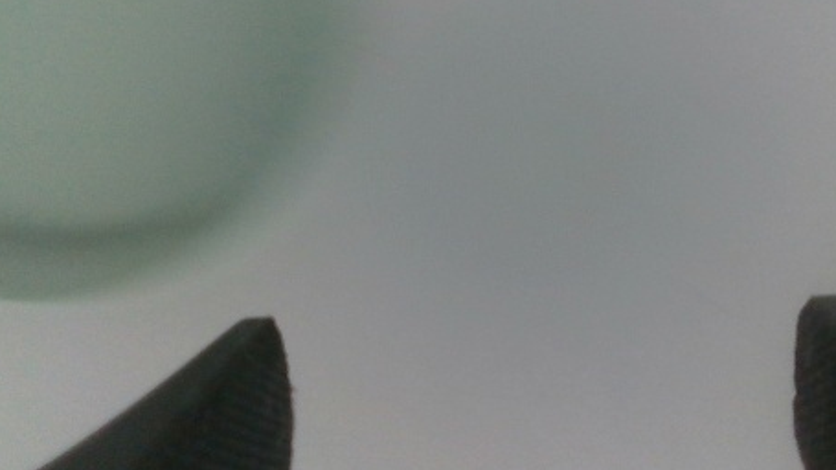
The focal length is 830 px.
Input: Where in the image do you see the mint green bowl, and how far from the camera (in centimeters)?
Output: (100, 65), 26.2 cm
